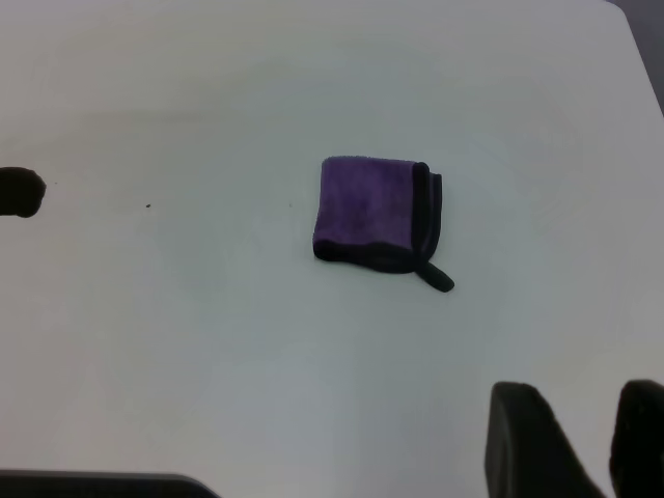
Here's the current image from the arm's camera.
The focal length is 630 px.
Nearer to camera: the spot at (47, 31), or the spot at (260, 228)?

the spot at (260, 228)

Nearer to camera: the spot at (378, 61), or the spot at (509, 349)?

the spot at (509, 349)

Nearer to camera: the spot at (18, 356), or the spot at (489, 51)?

the spot at (18, 356)

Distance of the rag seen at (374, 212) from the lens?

568 mm

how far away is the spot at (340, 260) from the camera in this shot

559 mm

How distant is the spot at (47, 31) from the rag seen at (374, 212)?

449 mm

